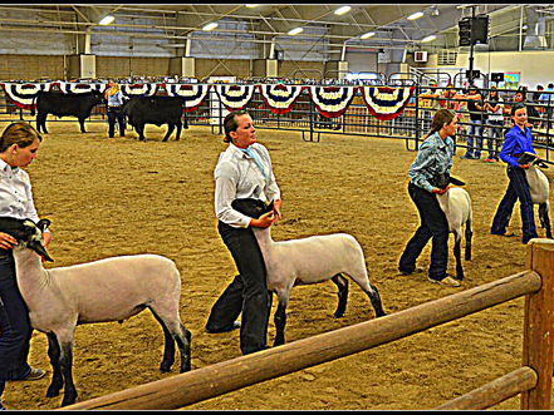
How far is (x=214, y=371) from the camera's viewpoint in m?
1.88

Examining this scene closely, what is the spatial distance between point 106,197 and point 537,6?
29.4m

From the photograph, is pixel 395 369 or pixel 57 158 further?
pixel 57 158

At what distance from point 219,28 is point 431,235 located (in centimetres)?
3054

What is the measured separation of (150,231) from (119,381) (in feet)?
12.8

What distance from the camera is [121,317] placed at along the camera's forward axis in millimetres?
4012

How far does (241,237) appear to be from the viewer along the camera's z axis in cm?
429

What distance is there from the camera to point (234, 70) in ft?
121

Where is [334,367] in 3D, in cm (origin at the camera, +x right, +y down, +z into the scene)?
(34, 95, 423)

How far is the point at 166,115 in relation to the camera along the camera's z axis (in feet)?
57.4

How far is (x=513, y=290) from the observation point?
8.46 feet

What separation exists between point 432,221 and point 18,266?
344cm

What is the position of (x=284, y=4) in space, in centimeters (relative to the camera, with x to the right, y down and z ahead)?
(32, -860, 3052)

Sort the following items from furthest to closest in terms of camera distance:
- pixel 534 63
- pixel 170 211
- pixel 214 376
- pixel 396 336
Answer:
pixel 534 63 → pixel 170 211 → pixel 396 336 → pixel 214 376

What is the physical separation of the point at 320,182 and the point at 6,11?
24.0 meters

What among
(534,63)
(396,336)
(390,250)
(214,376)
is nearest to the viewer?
(214,376)

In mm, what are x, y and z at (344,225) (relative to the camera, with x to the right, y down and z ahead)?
(774, 201, 8199)

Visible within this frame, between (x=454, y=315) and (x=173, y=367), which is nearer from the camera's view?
(x=454, y=315)

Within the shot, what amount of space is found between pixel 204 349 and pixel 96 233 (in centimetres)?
359

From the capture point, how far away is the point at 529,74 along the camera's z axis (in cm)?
3126

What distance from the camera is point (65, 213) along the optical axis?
8.88 m

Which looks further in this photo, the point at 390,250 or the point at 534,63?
the point at 534,63

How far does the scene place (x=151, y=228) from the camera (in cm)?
805
